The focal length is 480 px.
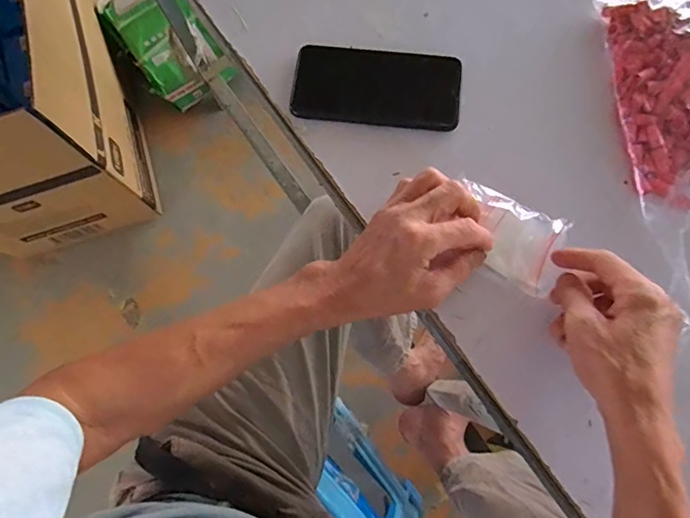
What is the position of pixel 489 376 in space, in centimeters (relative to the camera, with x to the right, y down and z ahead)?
(12.4, 10.1, 41.3)

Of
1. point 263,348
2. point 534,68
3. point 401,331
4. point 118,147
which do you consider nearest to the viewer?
point 263,348

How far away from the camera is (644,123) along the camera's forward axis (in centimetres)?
43.6

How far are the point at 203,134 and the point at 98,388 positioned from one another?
1125mm

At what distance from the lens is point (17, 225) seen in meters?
1.12

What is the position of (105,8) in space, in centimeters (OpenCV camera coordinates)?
(-62.9, -65.8, 127.7)

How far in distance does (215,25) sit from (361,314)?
346mm

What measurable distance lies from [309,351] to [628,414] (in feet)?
1.11

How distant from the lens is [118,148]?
3.576 feet

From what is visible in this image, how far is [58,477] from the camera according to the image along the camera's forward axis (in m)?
0.30

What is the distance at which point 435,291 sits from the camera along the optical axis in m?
0.38

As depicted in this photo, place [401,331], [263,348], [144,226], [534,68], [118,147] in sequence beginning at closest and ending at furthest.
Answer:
1. [263,348]
2. [534,68]
3. [401,331]
4. [118,147]
5. [144,226]

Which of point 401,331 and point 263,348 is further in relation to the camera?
point 401,331

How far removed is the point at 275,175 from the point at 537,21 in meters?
0.75

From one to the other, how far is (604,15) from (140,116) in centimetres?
120.9

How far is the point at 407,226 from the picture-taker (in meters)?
0.36

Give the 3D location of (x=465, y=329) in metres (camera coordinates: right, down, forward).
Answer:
(0.103, 0.061, 0.413)

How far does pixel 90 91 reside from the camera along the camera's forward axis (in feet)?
3.36

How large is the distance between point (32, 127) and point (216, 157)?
53.1 cm

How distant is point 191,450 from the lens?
0.48m

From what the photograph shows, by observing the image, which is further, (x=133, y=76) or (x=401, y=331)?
(x=133, y=76)

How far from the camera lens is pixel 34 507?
10.81 inches

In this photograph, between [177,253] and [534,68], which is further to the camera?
[177,253]
